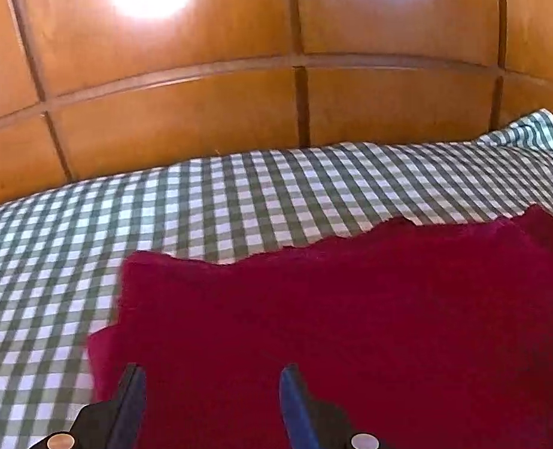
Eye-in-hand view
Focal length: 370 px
Q: Is the point at 416,369 further away from the camera than the point at 219,70? Return a boolean.
A: False
Q: Is the point at 516,343 further away from the camera than the point at 14,220? Return a boolean.
A: False
Q: Is the point at 111,16 further away from the camera than the point at 324,134? Return a boolean.
A: False
Q: Distance from the point at 516,343 to the point at 219,70, in inches? Number only.
A: 19.9
